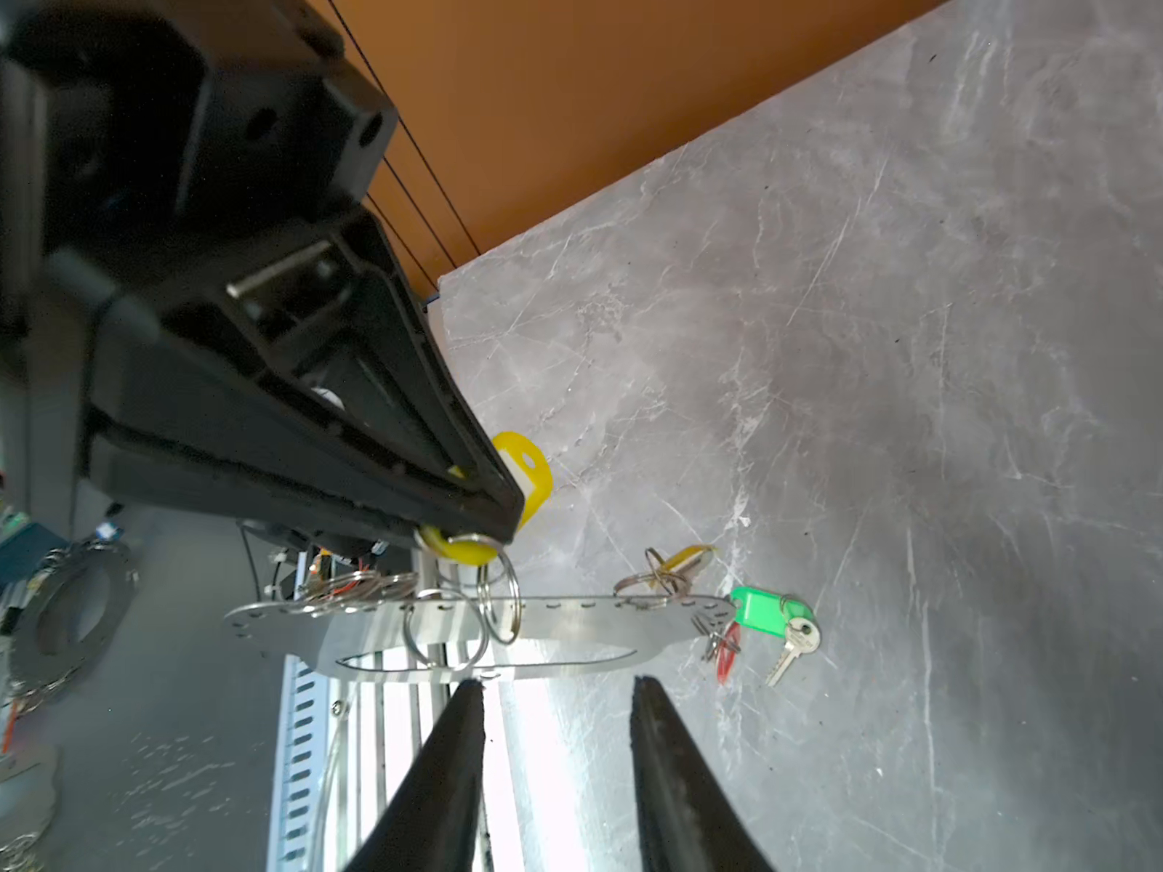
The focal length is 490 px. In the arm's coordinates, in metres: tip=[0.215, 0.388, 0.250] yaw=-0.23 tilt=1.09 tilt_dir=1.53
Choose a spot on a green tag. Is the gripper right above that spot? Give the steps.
Green tag: at (764, 610)
Going straight down, the gripper lands at: (694, 746)
Offset right in the picture ≈ 0.054 m
Offset up in the picture ≈ 0.065 m
Picture right, in the arm's axes = (cos(yaw), sin(yaw)) = (cos(-0.23), sin(-0.23)) = (0.974, -0.228)
Picture up, in the arm's axes = (-sin(yaw), cos(yaw)) = (0.228, 0.974)
Move = offset right × picture right + offset up × picture up = 0.054 × (0.974, -0.228) + 0.065 × (0.228, 0.974) = (0.067, 0.051) m
Goal = tip + move = (0.215, 0.388) + (0.067, 0.051) = (0.282, 0.439) m
Length of the move = √(0.067² + 0.051²) = 0.084 m
Lined up (within 0.02 m)? 0.084 ≥ 0.02, so no
